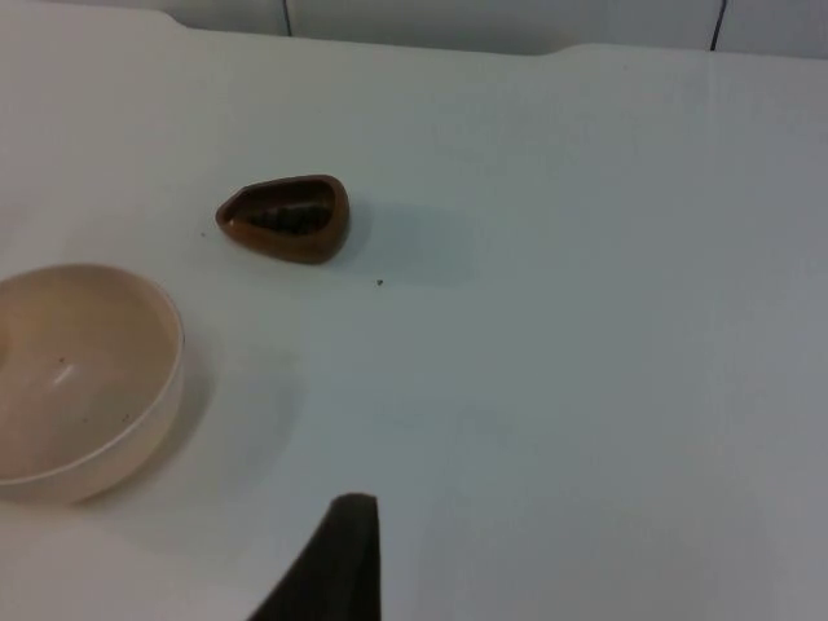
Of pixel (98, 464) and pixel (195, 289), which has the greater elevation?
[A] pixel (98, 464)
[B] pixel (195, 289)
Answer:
[A] pixel (98, 464)
